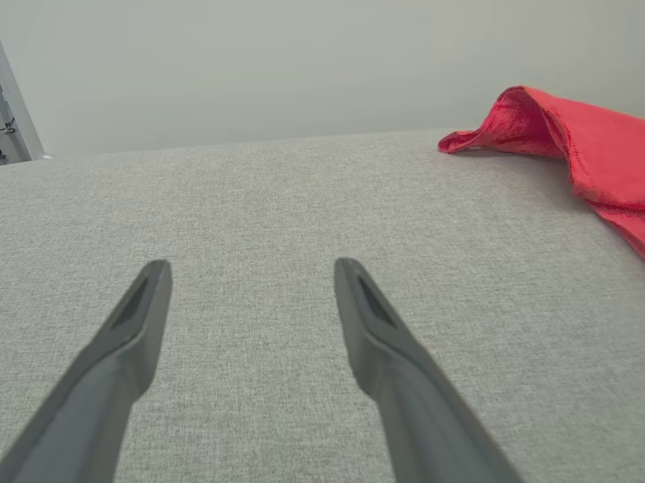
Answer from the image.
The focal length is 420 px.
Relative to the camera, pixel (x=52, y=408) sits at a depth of 2.3 inches.
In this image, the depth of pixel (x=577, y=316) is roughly 9.3 inches.
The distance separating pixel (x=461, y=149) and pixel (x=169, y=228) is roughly 10.2 inches.
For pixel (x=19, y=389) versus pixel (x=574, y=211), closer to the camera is pixel (x=19, y=389).
